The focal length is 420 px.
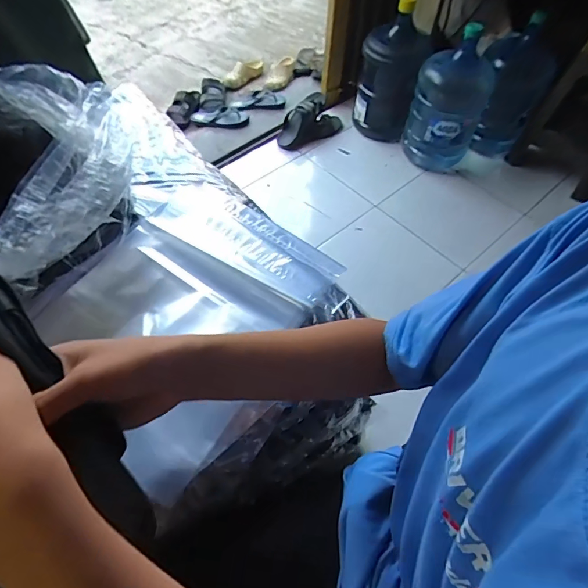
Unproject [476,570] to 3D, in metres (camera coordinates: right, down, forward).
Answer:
(0.107, 0.163, 0.245)

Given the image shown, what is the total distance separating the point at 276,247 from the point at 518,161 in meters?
1.44

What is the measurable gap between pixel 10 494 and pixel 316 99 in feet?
5.95

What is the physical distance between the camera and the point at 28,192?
1.715ft

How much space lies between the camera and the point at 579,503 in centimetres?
17.4

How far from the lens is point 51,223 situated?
0.53 m

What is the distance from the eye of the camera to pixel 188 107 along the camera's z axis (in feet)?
6.05

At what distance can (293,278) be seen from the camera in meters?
0.62

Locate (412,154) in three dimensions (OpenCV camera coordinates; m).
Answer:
(0.479, -0.563, 1.680)

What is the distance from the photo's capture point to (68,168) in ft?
1.75

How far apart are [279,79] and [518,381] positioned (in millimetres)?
2121

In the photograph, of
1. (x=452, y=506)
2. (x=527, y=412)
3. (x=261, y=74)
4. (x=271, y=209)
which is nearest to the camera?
(x=527, y=412)

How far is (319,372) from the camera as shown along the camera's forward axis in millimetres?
360

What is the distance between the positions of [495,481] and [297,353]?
175 millimetres

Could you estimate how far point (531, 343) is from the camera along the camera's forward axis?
236mm

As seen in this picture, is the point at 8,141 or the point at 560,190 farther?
the point at 560,190

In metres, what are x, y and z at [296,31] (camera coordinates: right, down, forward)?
(0.015, -1.549, 2.456)

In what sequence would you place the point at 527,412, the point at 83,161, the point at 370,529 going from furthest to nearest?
1. the point at 83,161
2. the point at 370,529
3. the point at 527,412

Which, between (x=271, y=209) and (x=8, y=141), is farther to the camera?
(x=271, y=209)

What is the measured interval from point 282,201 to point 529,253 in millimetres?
1363

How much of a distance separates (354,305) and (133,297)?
0.32 meters

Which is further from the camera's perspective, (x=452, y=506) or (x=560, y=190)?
(x=560, y=190)

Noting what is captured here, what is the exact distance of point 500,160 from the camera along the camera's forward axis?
168.8 cm
